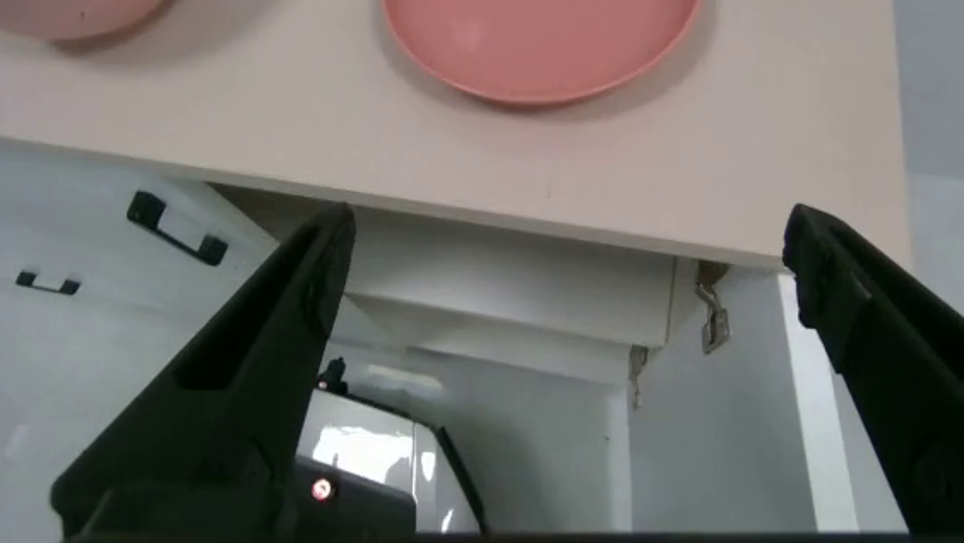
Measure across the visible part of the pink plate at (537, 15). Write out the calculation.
Physical span ≈ 15.8 cm
Edge pixels: (387, 15), (692, 15)
Apparent span = 692 - 387 = 305 px
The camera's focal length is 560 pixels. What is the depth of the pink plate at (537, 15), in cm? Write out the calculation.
Depth = focal length · physical span / apparent span = 560 · 15.8 / 305 = 29.0 cm
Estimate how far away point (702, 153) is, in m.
0.269
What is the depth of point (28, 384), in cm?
105.8
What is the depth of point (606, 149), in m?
0.273
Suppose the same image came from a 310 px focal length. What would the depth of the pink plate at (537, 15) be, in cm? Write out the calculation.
Depth = focal length · physical span / apparent span = 310 · 15.8 / 305 = 16.1 cm
